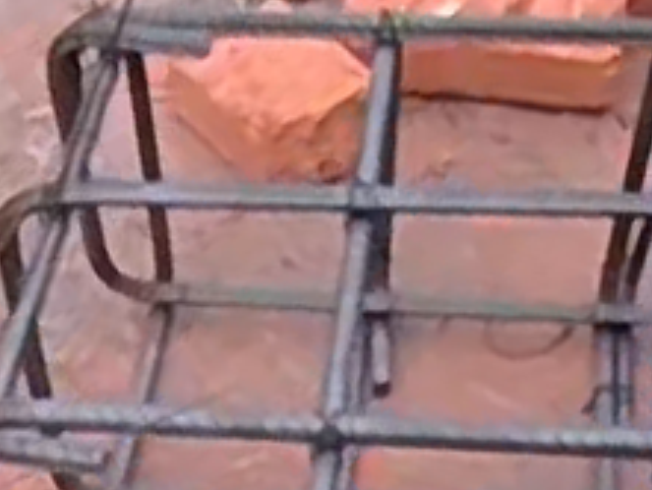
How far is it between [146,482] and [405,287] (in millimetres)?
178

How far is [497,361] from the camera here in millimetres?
894

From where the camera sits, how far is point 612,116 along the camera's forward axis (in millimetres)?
1005

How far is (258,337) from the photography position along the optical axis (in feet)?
2.997

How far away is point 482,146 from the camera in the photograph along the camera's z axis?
3.239 feet

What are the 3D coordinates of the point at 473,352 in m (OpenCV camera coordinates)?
(0.073, 0.053, 0.896)

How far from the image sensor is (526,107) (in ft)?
3.348

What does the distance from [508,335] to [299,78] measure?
0.180 m

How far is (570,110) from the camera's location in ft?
3.320

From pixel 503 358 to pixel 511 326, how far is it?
1.8 cm

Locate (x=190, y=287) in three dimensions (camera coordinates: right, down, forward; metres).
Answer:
(-0.066, 0.021, 0.904)

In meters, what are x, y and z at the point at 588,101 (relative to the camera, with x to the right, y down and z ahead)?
(0.145, -0.079, 1.000)

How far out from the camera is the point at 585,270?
0.921 m

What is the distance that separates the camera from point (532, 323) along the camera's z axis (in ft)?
2.962

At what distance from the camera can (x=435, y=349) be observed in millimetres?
897
